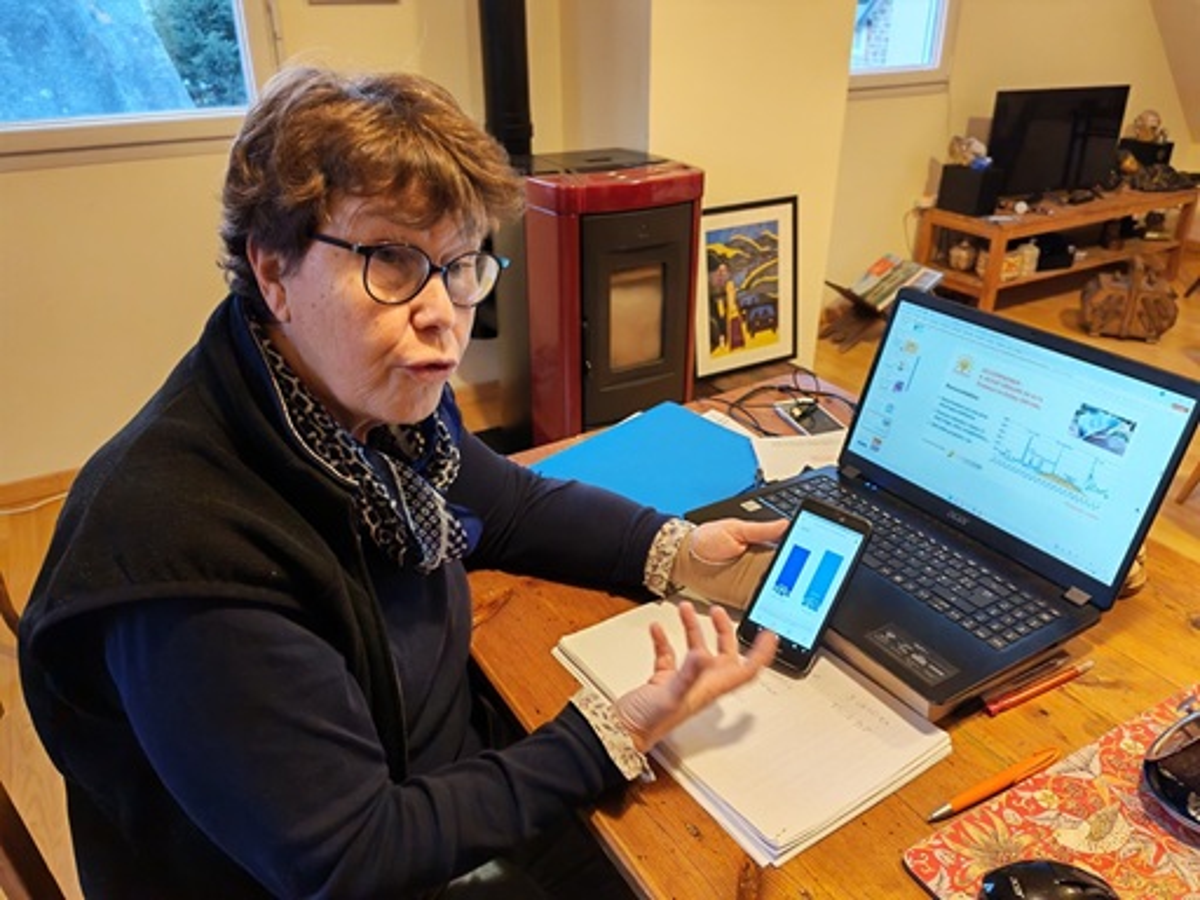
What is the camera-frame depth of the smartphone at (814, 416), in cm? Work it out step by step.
Opposite edges: (774, 405), (846, 427)
Actual size across the line of sight: about 11.1 cm
Apparent size = sqrt((846 - 774)^2 + (427 - 405)^2) = 75 px
Focal length: about 940 px
Depth = focal length * actual size / apparent size = 940 * 11.1 / 75 = 139.1 cm
